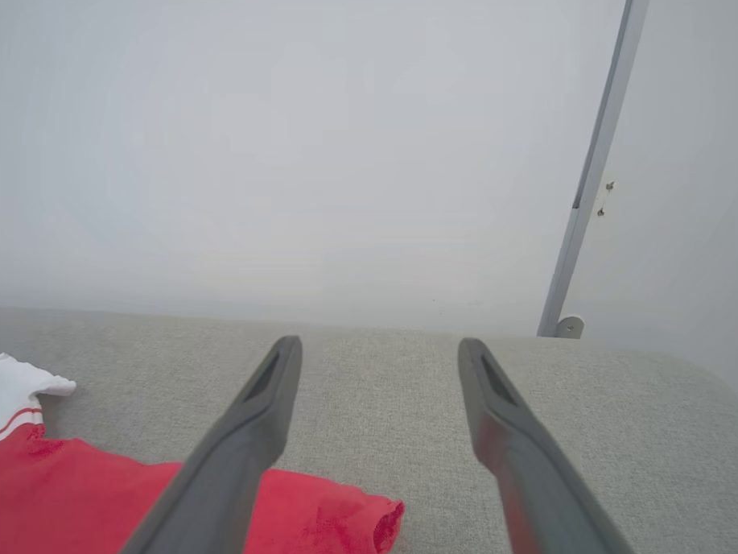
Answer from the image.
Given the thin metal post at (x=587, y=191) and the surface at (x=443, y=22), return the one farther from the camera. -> The more distant is the thin metal post at (x=587, y=191).
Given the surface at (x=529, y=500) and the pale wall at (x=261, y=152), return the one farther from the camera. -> The more distant is the pale wall at (x=261, y=152).
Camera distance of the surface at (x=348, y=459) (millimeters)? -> Looks like 288 millimeters.
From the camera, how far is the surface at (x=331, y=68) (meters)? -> About 0.463 meters.
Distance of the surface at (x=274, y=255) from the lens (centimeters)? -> I'd estimate 58.5 centimeters.
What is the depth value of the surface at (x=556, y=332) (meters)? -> 0.677 meters.
